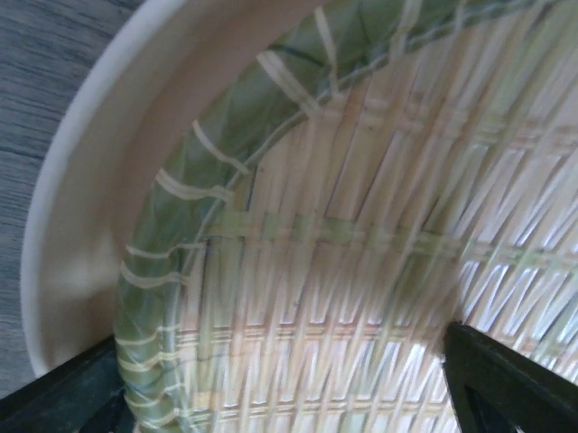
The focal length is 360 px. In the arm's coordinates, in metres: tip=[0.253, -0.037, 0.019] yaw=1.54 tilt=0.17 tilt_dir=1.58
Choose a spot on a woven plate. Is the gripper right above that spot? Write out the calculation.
Woven plate: at (292, 286)
Where the gripper would land: (294, 348)
Gap right in the picture: about -0.001 m
Gap up in the picture: about 0.019 m
Picture right, in the arm's axes = (cos(yaw), sin(yaw)) = (cos(1.54), sin(1.54)) = (0.031, 1.000)
Picture up, in the arm's axes = (-sin(yaw), cos(yaw)) = (-1.000, 0.031)
Move = gap right * picture right + gap up * picture up = -0.001 * (0.031, 1.000) + 0.019 * (-1.000, 0.031) = (-0.019, 0.000) m
Goal = tip + move = (0.253, -0.037) + (-0.019, 0.000) = (0.234, -0.037) m
Length of the move = sqrt((-0.019)^2 + 0.000^2) = 0.019 m
Lined up (within 0.02 m)? 0.019 < 0.02, so yes
